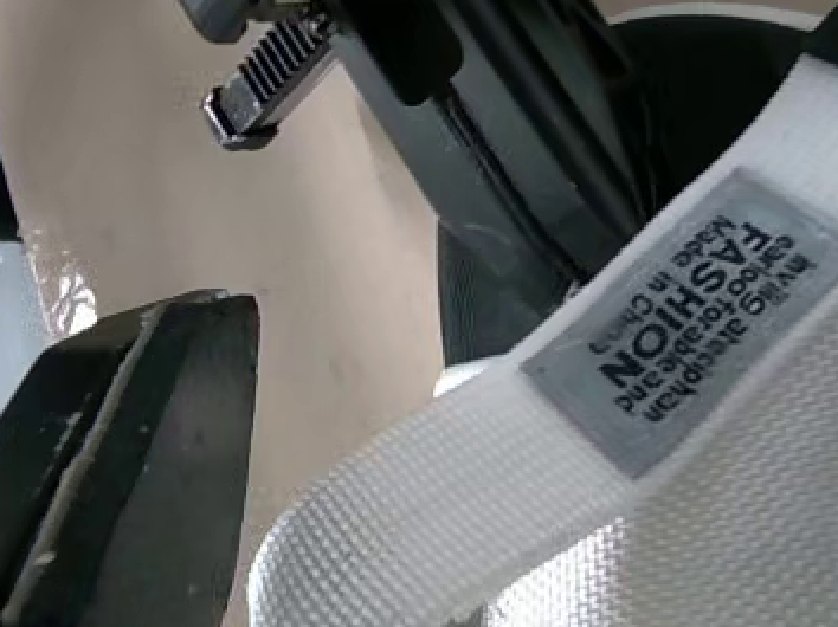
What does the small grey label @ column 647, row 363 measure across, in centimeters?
Probably around 1.5 cm.
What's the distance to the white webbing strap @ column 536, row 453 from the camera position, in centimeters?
It's roughly 9.1 cm from the lens.
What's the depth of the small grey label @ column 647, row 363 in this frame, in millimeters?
About 95 mm.
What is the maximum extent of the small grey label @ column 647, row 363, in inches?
Around 1.3 in, longest side.
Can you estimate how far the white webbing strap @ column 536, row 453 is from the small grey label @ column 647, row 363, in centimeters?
roughly 1.5 cm
